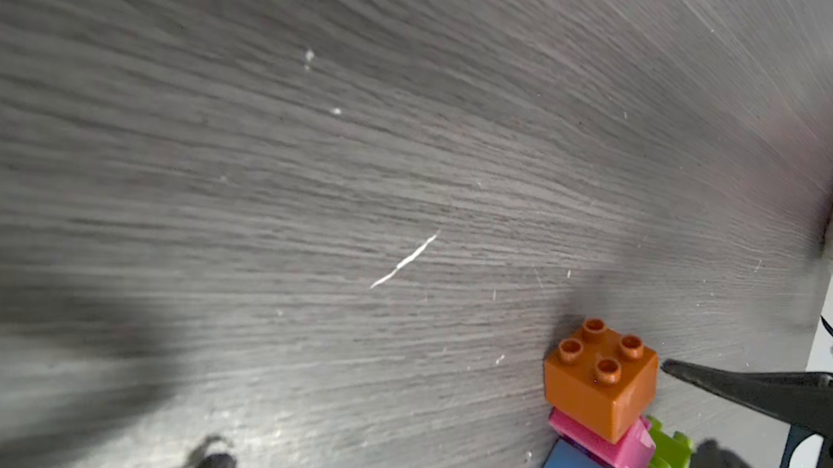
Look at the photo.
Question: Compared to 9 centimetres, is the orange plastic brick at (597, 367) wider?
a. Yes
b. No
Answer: b. No

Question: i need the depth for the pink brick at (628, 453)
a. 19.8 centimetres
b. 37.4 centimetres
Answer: a. 19.8 centimetres

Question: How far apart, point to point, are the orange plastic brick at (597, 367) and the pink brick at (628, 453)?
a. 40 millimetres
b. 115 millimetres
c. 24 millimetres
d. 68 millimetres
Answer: a. 40 millimetres

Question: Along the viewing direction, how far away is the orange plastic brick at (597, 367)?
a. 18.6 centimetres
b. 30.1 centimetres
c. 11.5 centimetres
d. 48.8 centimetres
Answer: a. 18.6 centimetres

